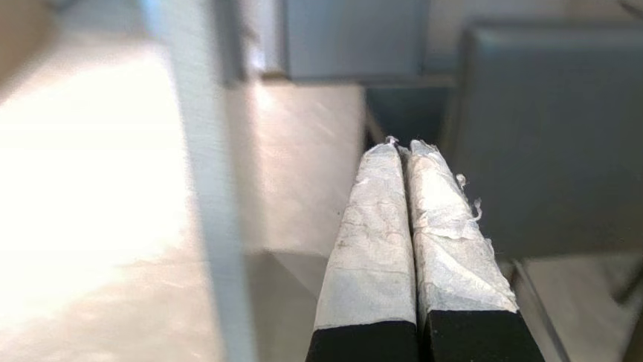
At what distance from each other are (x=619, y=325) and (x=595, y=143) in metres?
0.902

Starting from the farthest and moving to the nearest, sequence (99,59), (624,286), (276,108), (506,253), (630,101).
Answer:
(99,59) → (276,108) → (624,286) → (506,253) → (630,101)

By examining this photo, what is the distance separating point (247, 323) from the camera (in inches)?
23.74

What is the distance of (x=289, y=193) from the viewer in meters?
1.578

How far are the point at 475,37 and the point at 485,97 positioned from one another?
53mm

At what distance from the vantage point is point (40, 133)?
6.289 ft

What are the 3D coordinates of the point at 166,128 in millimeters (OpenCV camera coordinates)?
(-600, -202, 1945)

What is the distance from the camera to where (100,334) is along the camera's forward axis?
112.5 cm

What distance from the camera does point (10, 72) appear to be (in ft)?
7.409

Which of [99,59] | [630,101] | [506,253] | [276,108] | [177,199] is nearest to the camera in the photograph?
[630,101]

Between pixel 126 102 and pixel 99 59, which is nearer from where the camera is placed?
pixel 126 102

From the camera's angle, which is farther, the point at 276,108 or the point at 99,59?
the point at 99,59

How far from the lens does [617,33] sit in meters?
0.396

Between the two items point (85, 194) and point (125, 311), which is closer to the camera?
point (125, 311)

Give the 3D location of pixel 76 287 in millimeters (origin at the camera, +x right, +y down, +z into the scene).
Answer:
(-606, 266, 1246)

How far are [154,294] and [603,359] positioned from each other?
3.511 feet

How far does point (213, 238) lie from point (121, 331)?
2.466 feet

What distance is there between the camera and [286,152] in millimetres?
1795

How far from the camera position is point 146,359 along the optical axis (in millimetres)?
1065

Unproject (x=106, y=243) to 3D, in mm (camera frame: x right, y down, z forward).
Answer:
(-592, 174, 1386)

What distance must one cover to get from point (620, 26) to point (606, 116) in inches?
3.27

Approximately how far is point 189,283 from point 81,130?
3.314ft

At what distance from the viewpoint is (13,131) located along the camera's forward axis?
1.940 metres
